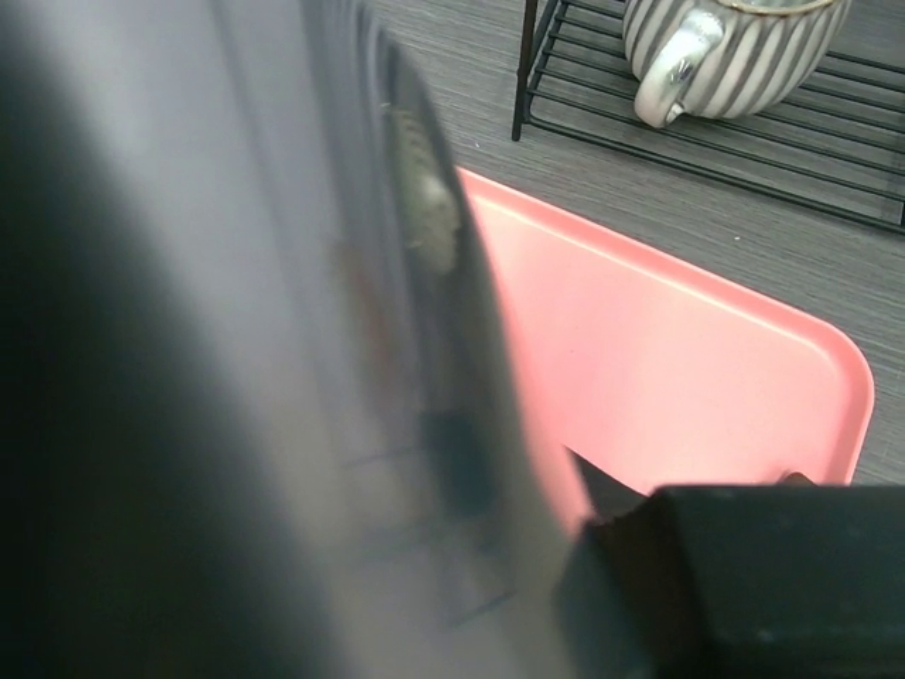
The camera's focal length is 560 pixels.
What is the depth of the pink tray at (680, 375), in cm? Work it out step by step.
Real span ~ 18.1 cm
Edges: (505, 310), (856, 459)
Span in pixels = sqrt((856 - 505)**2 + (459 - 310)**2) = 381 px
Depth = focal length * real span / span in pixels = 560 * 18.1 / 381 = 26.6 cm
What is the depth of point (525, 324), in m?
0.289
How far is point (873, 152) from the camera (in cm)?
31.0
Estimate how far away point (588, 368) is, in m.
0.281
